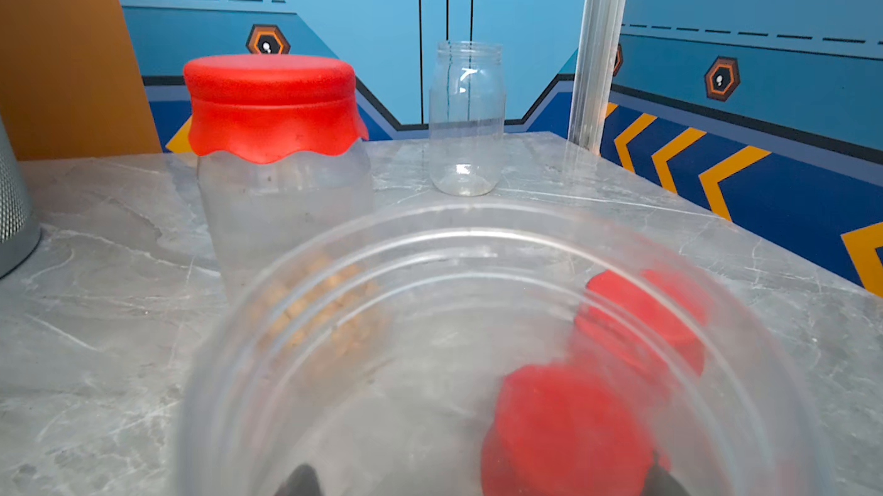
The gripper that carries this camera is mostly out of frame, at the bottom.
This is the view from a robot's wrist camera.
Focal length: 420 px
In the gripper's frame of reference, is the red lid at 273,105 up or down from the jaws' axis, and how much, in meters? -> up by 0.06
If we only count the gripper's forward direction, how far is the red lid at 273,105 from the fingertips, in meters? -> 0.10
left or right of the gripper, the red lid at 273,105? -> left
